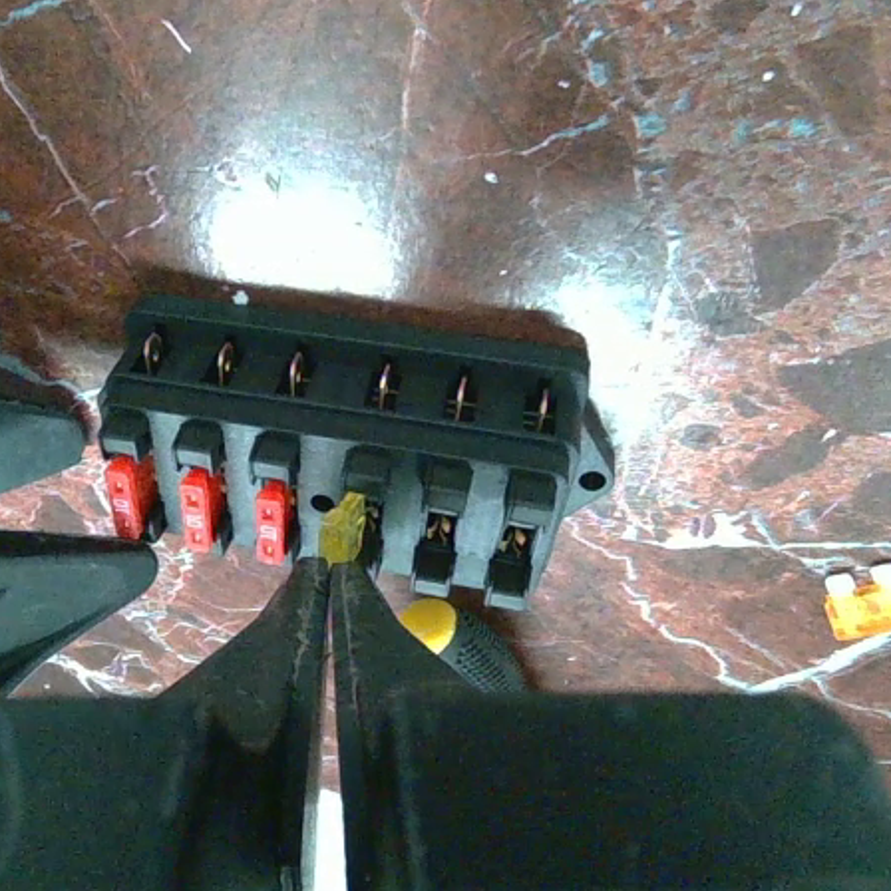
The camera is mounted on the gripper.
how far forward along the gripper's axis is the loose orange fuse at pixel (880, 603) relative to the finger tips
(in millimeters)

approx. 6 mm

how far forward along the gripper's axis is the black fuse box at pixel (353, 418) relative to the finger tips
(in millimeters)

approx. 19 mm

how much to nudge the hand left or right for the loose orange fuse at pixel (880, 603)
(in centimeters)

12.6 cm right

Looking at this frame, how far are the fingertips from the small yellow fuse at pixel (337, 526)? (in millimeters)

approx. 11 mm

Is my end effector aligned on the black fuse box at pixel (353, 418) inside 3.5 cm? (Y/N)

Y

